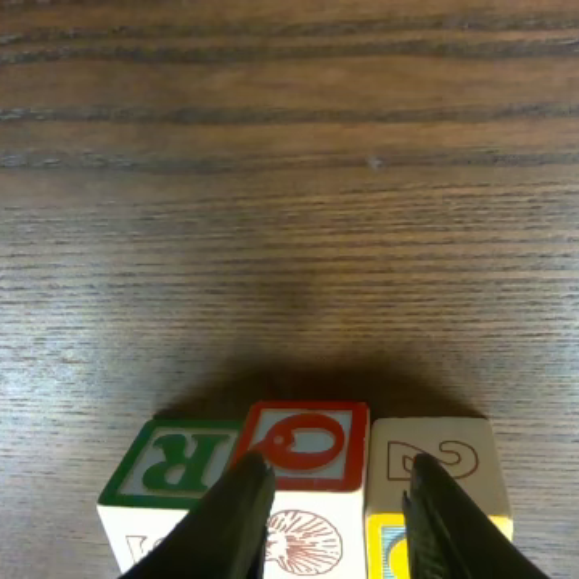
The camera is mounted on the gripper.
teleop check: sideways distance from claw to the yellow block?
1.1 centimeters right

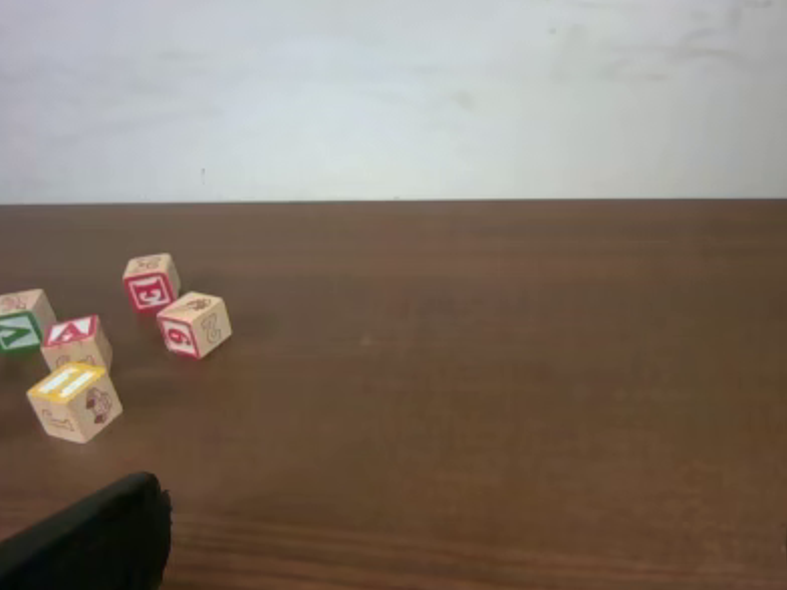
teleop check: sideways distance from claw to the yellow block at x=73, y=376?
22.9 centimeters left

